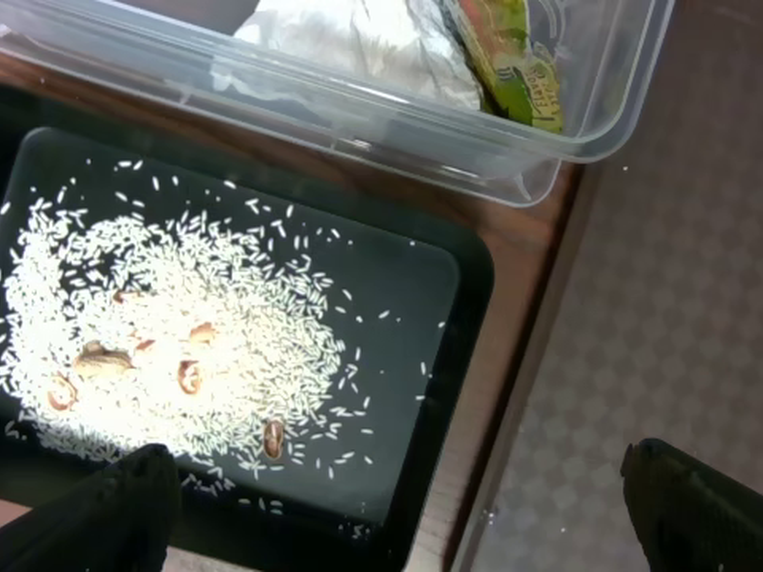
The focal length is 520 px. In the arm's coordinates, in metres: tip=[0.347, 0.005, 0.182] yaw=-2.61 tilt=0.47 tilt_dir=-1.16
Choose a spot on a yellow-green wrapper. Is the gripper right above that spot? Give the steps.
Yellow-green wrapper: at (514, 56)
Spot straight below the gripper: (375, 352)
Offset right in the picture ≈ 0.060 m
Offset up in the picture ≈ 0.139 m
Picture right, in the arm's axes = (cos(yaw), sin(yaw)) = (cos(-2.61), sin(-2.61)) = (-0.862, -0.507)
Picture up, in the arm's axes = (-sin(yaw), cos(yaw)) = (0.507, -0.862)
Move = offset right × picture right + offset up × picture up = 0.060 × (-0.862, -0.507) + 0.139 × (0.507, -0.862) = (0.019, -0.150) m
Target = tip + move = (0.347, 0.005) + (0.019, -0.150) = (0.366, -0.145) m
Distance to move = √(0.019² + (-0.150)²) = 0.151 m
Lined up (within 0.02 m)? 0.151 ≥ 0.02, so no
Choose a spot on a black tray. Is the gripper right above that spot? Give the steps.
Black tray: at (466, 310)
Spot straight below the gripper: (375, 352)
Offset right in the picture ≈ 0.049 m
Offset up in the picture ≈ 0.024 m
Picture right, in the arm's axes = (cos(yaw), sin(yaw)) = (cos(-2.61), sin(-2.61)) = (-0.862, -0.507)
Picture up, in the arm's axes = (-sin(yaw), cos(yaw)) = (0.507, -0.862)
Move = offset right × picture right + offset up × picture up = 0.049 × (-0.862, -0.507) + 0.024 × (0.507, -0.862) = (-0.030, -0.046) m
Target = tip + move = (0.347, 0.005) + (-0.030, -0.046) = (0.317, -0.041) m
Distance to move = √((-0.030)² + (-0.046)²) = 0.055 m
Lined up (within 0.02 m)? 0.055 ≥ 0.02, so no
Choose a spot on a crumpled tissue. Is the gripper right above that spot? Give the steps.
Crumpled tissue: at (347, 48)
Spot straight below the gripper: (375, 352)
Offset right in the picture ≈ -0.016 m
Offset up in the picture ≈ 0.158 m
Picture right, in the arm's axes = (cos(yaw), sin(yaw)) = (cos(-2.61), sin(-2.61)) = (-0.862, -0.507)
Picture up, in the arm's axes = (-sin(yaw), cos(yaw)) = (0.507, -0.862)
Move = offset right × picture right + offset up × picture up = -0.016 × (-0.862, -0.507) + 0.158 × (0.507, -0.862) = (0.094, -0.128) m
Target = tip + move = (0.347, 0.005) + (0.094, -0.128) = (0.441, -0.123) m
Distance to move = √(0.094² + (-0.128)²) = 0.159 m
Lined up (within 0.02 m)? 0.159 ≥ 0.02, so no
